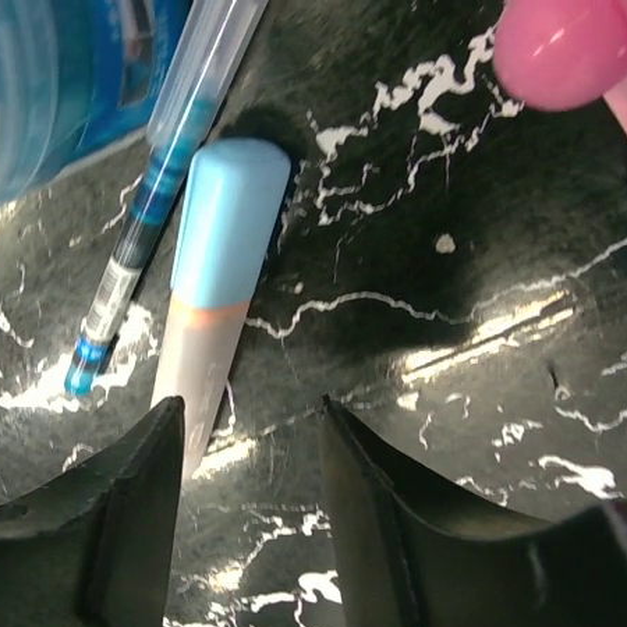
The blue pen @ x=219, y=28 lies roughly 9 cm from the fingertips.
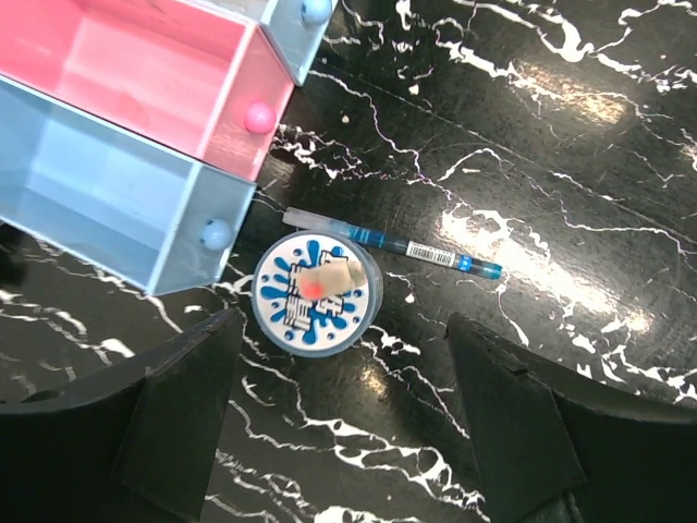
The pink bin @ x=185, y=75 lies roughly 24 cm from the fingertips.
